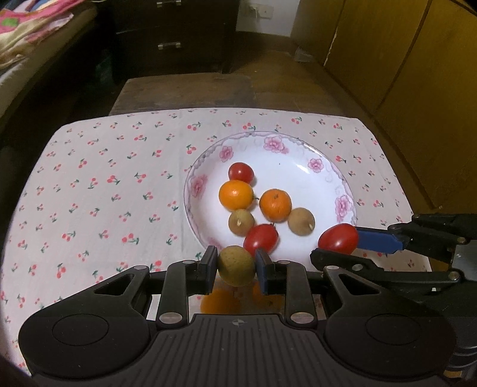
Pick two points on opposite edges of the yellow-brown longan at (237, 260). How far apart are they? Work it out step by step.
Physical span ≈ 2.8 cm
Opposite edges: (237, 245), (237, 287)
Span in pixels = 287 - 245 = 42 px
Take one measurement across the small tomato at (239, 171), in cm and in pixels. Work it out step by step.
Physical span ≈ 2.9 cm
Opposite edges: (228, 169), (254, 175)
Span in pixels = √((254 - 228)² + (175 - 169)²) = 27 px
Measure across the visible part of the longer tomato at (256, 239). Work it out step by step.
Physical span ≈ 3.4 cm
Opposite edges: (243, 241), (279, 237)
Span in pixels = √((279 - 243)² + (241 - 237)²) = 36 px
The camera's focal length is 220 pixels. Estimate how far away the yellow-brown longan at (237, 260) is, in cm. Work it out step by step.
Depth = focal length × physical span / span in pixels = 220 × 2.8 / 42 = 14.7 cm
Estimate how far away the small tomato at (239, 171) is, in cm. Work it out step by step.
Depth = focal length × physical span / span in pixels = 220 × 2.9 / 27 = 23.6 cm
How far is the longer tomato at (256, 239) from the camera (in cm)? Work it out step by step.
Depth = focal length × physical span / span in pixels = 220 × 3.4 / 36 = 20.8 cm
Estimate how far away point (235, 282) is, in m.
0.142
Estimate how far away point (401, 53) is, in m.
0.474
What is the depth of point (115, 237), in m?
0.211
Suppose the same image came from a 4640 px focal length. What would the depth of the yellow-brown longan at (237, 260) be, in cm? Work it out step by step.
Depth = focal length × physical span / span in pixels = 4640 × 2.8 / 42 = 309.3 cm
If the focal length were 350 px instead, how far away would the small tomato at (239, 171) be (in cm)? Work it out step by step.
Depth = focal length × physical span / span in pixels = 350 × 2.9 / 27 = 37.6 cm
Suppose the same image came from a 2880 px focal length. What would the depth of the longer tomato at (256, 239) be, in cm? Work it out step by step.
Depth = focal length × physical span / span in pixels = 2880 × 3.4 / 36 = 272.0 cm
